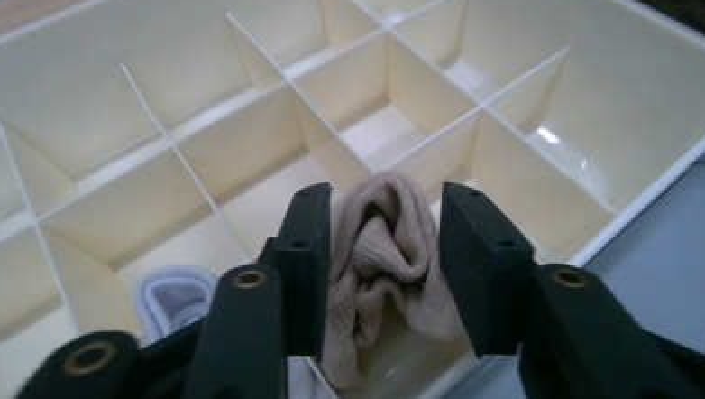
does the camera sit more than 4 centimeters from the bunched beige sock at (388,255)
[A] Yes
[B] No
[A]
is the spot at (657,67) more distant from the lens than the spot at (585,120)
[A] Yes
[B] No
[B]
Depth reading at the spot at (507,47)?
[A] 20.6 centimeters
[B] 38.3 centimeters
[A]
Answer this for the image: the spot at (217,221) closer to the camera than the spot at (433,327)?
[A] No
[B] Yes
[A]
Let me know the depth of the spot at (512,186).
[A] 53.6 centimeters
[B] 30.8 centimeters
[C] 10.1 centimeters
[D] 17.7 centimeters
[D]
